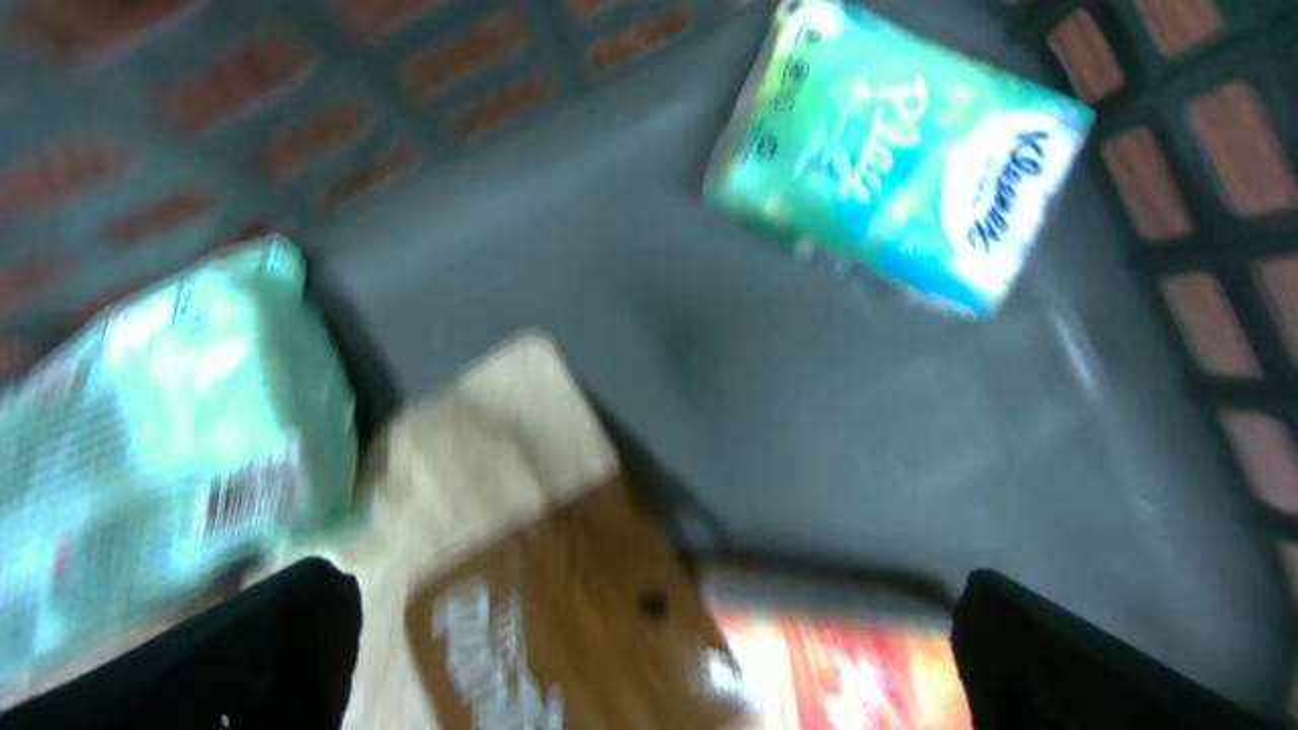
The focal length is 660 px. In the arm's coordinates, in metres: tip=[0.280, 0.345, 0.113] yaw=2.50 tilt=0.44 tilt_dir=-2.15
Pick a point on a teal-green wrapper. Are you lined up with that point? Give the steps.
Teal-green wrapper: at (895, 159)
Where the gripper would land: (658, 484)
Gap right in the picture: about 0.052 m
Gap up in the picture: about 0.080 m
Picture right, in the arm's axes = (cos(yaw), sin(yaw)) = (cos(2.50), sin(2.50)) = (-0.801, 0.598)
Picture up, in the arm's axes = (-sin(yaw), cos(yaw)) = (-0.598, -0.801)
Move = gap right * picture right + gap up * picture up = 0.052 * (-0.801, 0.598) + 0.080 * (-0.598, -0.801) = (-0.089, -0.033) m
Target = tip + move = (0.280, 0.345) + (-0.089, -0.033) = (0.191, 0.312) m
Distance to move = sqrt((-0.089)^2 + (-0.033)^2) = 0.095 m
Lined up (within 0.02 m)? 0.095 >= 0.02, so no
